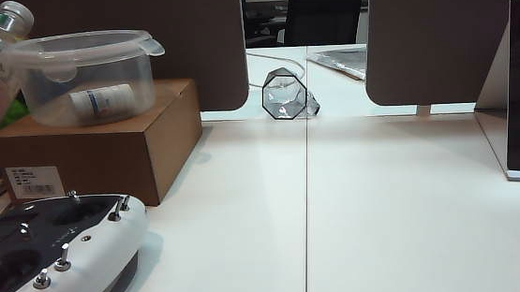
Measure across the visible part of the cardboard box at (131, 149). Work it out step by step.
Physical size: about 26.4 cm
Opposite edges: (8, 183), (200, 131)
Size in pixels = sqrt((200 - 8)^2 + (183 - 131)^2) = 199 px
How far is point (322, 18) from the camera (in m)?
2.163
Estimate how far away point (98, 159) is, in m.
0.458
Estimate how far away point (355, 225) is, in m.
0.432
